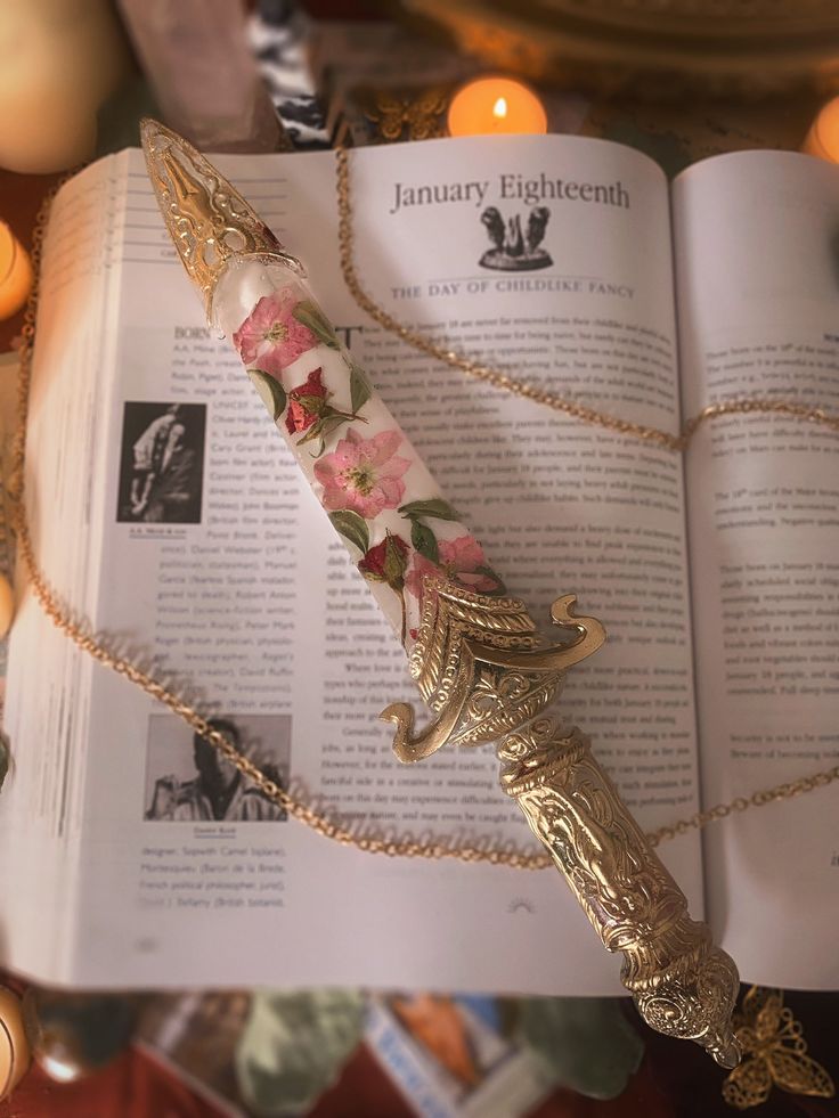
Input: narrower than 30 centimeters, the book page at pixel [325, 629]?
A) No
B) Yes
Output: B
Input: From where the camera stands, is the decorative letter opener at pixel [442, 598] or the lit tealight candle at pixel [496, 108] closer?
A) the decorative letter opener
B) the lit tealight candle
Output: A
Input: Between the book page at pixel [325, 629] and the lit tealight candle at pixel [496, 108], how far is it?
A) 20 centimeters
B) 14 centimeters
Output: A
